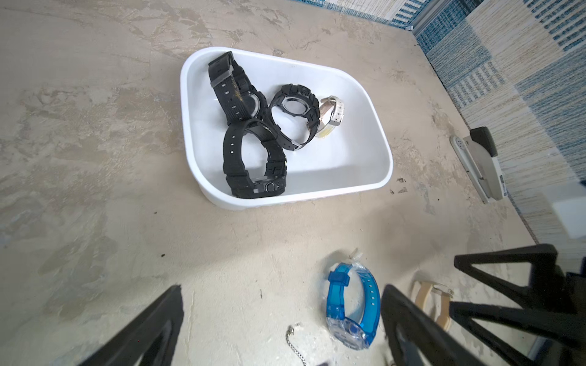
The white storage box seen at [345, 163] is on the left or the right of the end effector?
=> right
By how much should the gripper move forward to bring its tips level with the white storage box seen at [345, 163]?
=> 22.7 cm
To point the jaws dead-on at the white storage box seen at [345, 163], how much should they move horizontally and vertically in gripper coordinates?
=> 9.5 cm to the right; 3.5 cm down
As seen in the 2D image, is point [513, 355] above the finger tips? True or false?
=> false
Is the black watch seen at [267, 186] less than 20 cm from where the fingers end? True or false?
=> true
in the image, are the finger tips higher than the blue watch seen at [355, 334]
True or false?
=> true
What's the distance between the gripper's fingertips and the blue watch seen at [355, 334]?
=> 15.1 cm
